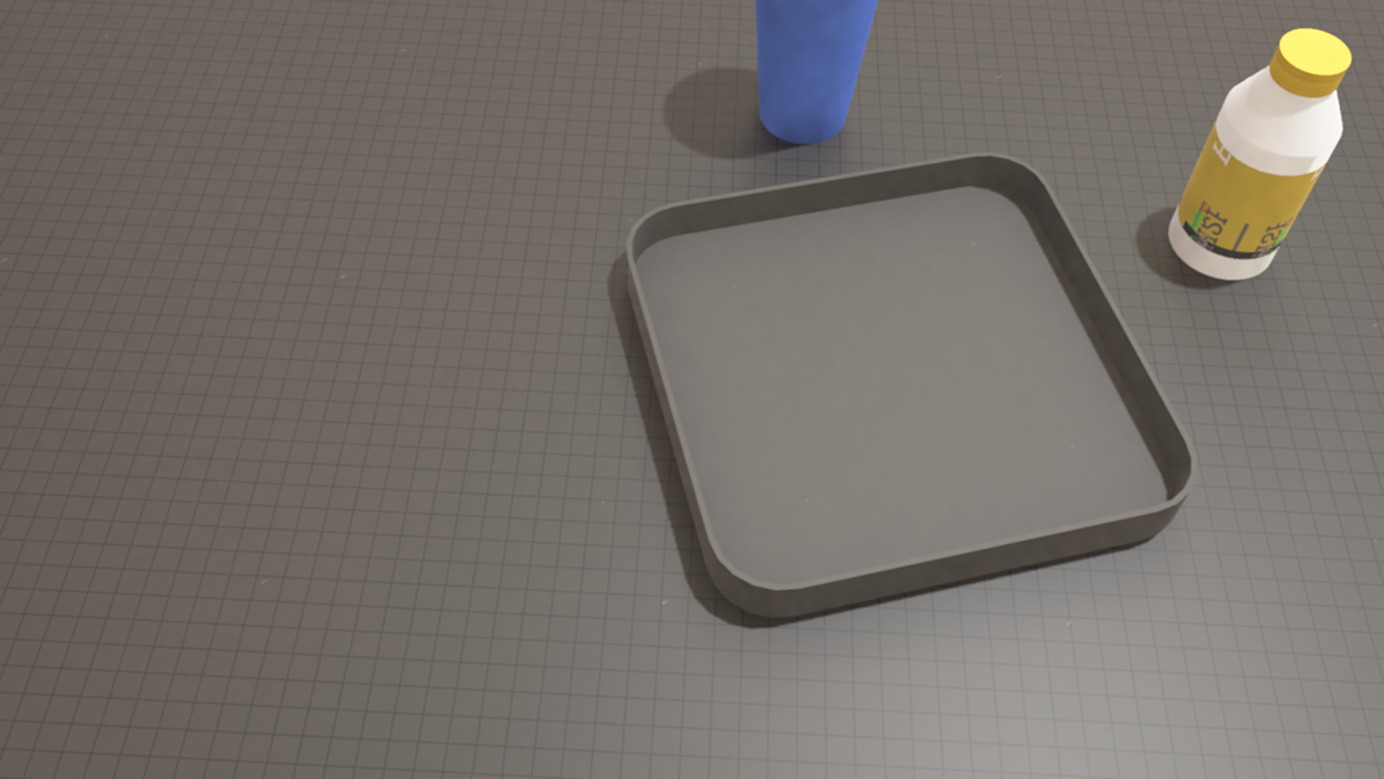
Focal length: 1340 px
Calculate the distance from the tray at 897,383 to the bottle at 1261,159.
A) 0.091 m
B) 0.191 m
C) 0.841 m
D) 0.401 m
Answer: B) 0.191 m
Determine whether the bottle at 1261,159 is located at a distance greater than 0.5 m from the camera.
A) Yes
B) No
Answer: A) Yes
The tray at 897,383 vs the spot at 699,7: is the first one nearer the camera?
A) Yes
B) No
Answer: A) Yes
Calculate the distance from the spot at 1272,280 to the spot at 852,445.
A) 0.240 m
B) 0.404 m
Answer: A) 0.240 m
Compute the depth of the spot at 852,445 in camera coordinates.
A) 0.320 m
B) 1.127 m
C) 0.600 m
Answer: C) 0.600 m
